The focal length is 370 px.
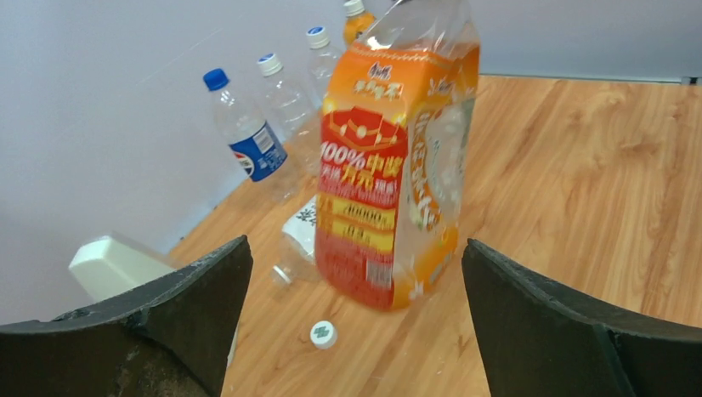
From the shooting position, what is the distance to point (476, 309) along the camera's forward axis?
5.16 inches

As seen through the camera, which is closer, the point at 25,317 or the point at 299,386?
the point at 299,386

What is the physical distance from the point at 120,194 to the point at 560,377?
2.145ft

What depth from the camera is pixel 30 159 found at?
0.494 metres

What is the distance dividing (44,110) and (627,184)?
758 millimetres

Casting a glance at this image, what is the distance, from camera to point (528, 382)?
0.301 feet

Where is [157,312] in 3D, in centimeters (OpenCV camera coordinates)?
(-4.2, 2.5, 7.9)

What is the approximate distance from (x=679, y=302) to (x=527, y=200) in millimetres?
187

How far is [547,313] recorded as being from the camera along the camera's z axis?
8.3 cm

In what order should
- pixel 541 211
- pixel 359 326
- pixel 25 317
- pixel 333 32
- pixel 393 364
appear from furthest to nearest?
pixel 333 32 > pixel 25 317 > pixel 541 211 > pixel 359 326 > pixel 393 364

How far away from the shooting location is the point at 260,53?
0.724 meters

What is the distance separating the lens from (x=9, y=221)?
19.34 inches

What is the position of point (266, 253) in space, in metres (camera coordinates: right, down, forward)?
(-0.128, 0.084, 0.559)

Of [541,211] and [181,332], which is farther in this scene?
[541,211]

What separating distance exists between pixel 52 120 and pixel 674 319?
2.483 feet

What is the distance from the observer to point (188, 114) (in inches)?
25.21

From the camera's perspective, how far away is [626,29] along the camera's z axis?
59.8 cm

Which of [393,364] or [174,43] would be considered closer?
[393,364]

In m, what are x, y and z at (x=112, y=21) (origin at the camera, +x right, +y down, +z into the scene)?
(-0.341, -0.253, 0.532)

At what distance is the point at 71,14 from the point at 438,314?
608mm

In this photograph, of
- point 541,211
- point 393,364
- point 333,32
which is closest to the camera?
point 393,364

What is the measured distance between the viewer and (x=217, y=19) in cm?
64.5

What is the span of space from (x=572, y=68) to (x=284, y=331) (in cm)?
69.8
